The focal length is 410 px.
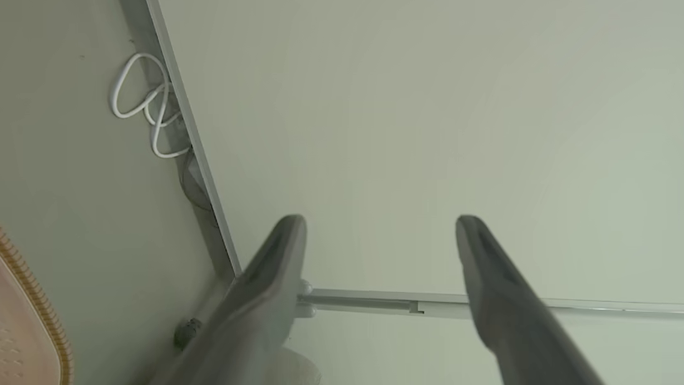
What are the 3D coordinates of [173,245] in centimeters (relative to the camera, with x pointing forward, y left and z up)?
(87.1, 34.0, -10.9)

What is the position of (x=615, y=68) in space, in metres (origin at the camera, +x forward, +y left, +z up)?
(0.583, -0.429, 0.197)

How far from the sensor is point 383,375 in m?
1.09

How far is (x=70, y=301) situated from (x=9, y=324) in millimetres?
226

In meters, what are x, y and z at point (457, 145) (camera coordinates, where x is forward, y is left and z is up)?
(0.709, -0.209, 0.084)

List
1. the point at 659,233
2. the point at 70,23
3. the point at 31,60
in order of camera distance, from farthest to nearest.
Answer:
1. the point at 659,233
2. the point at 70,23
3. the point at 31,60

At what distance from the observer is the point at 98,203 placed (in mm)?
687

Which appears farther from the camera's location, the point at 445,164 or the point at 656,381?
the point at 656,381

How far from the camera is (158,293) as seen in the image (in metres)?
0.83

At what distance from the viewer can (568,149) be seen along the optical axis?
0.67 metres

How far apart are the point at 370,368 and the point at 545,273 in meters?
0.55

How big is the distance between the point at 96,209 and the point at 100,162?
76mm

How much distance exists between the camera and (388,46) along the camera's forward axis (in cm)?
64.9

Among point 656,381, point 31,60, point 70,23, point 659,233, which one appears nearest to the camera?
point 31,60

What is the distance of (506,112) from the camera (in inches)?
25.96

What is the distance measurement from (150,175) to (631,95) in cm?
85.8

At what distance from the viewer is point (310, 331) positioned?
3.479 ft

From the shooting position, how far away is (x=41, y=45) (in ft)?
1.93

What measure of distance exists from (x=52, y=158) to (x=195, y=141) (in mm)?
253

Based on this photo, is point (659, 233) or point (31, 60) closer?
point (31, 60)

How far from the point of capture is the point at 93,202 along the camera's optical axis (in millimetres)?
678

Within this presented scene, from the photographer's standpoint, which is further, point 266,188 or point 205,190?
point 205,190

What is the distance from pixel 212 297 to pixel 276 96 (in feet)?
1.77
